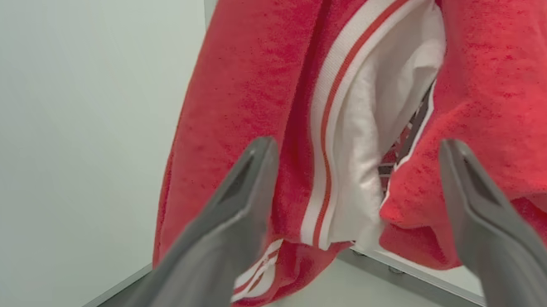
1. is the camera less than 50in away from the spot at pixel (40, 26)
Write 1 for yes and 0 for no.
1
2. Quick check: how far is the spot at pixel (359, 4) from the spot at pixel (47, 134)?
Approximately 23.0in.
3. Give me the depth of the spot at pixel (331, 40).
Approximately 5.7in.
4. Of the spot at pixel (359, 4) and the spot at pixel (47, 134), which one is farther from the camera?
The spot at pixel (47, 134).
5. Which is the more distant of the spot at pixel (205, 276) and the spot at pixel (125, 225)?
The spot at pixel (125, 225).
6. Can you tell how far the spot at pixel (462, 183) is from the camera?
Approximately 3.5in.
